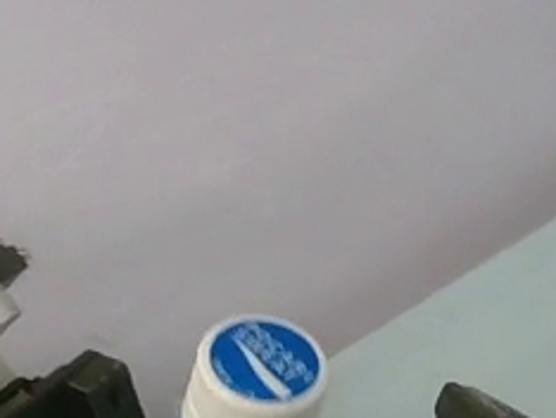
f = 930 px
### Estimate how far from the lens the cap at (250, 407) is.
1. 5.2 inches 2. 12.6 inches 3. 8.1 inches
3. 8.1 inches

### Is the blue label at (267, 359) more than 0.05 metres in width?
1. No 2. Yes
1. No

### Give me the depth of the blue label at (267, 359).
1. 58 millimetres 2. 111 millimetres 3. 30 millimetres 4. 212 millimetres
4. 212 millimetres

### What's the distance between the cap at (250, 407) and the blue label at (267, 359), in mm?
13 millimetres

